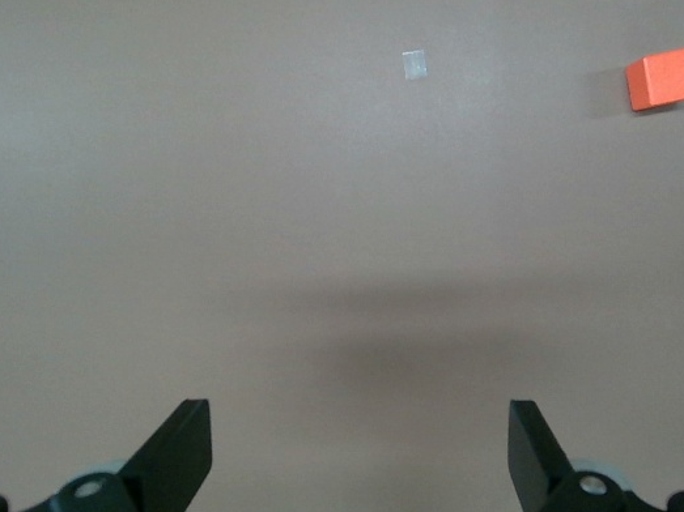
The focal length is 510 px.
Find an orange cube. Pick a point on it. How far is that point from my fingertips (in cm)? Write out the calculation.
Where the fingertips would meet: at (362, 410), depth ≈ 16.4 cm
Orange cube: at (661, 79), depth ≈ 50.1 cm
Forward = object depth - fingertip depth = 50.1 - 16.4 = 33.7 cm
Right of the fingertips ≈ 27.6 cm
Down from the fingertips ≈ -20.2 cm
Straight-line distance = sqrt(forward^2 + right^2 + down^2) = sqrt(33.7^2 + 27.6^2 + (-20.2)^2) = 48.0 cm
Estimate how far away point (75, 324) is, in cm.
61.4
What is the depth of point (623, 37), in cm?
53.7
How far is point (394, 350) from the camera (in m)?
0.589
